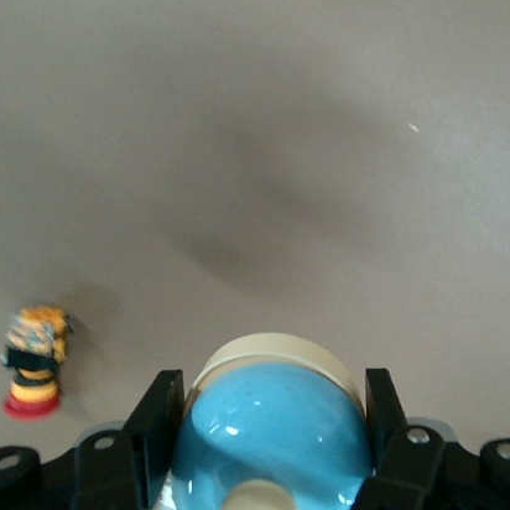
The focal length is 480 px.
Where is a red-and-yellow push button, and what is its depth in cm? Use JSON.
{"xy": [34, 359], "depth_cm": 34.4}
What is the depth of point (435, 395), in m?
0.339
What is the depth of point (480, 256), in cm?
31.9
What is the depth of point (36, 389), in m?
0.349
